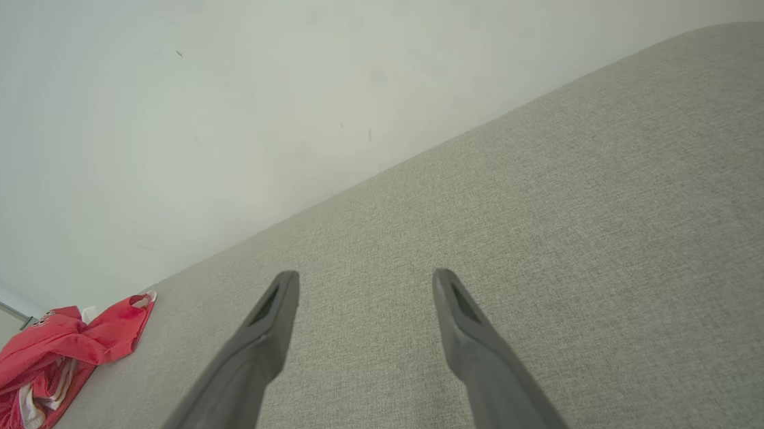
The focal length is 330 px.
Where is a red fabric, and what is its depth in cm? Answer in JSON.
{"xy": [60, 338], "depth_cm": 39.4}
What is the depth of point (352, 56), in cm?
46.6
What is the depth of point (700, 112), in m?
0.232
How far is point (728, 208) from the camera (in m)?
0.176
